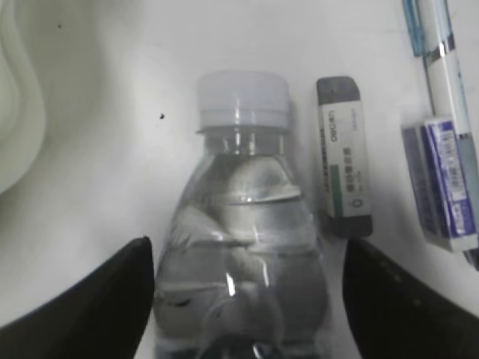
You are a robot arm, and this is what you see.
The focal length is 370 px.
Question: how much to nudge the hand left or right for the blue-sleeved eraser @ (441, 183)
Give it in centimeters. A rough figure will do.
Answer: It's 7 centimeters to the right.

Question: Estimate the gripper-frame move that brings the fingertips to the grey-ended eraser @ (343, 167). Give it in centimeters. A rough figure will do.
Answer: Move the gripper 4 centimeters to the right, 2 centimeters up and 4 centimeters forward.

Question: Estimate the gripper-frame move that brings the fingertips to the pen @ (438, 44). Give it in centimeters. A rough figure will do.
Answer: In the end effector's own frame, reaching the pen @ (438, 44) takes a move of 8 centimeters to the right, 7 centimeters up and 6 centimeters forward.

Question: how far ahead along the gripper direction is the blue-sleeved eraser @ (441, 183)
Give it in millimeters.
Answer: 30 millimeters from the fingertips.

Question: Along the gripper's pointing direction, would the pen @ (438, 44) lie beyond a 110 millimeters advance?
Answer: No

